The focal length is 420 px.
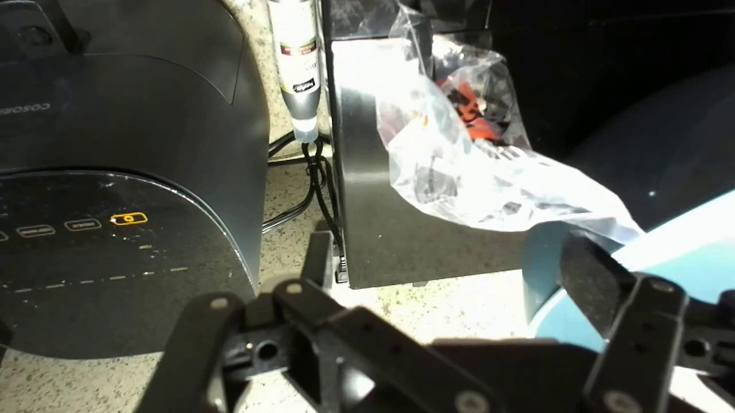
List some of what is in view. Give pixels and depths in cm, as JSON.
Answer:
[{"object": "bottle", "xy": [297, 62], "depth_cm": 49.0}]

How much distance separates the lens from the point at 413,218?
0.372m

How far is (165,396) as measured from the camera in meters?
0.079

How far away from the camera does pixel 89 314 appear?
0.389m

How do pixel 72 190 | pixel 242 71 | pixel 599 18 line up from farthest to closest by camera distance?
pixel 242 71, pixel 72 190, pixel 599 18

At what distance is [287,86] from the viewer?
517mm

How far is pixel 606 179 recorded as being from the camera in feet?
0.816

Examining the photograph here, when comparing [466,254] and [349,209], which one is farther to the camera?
[466,254]

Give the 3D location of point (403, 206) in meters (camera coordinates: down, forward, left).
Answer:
(-0.001, 0.357, -0.028)

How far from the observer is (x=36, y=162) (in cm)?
26.9

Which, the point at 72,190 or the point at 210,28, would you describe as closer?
the point at 72,190

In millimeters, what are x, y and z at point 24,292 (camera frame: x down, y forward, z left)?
(71, 352, 288)

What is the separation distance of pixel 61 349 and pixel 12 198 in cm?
22.6

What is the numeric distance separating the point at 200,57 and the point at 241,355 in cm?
36.0

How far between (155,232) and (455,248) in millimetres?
267

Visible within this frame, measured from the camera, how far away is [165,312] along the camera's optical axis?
0.405 meters

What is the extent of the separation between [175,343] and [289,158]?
60.7 centimetres

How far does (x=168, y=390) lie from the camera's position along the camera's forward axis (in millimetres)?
80
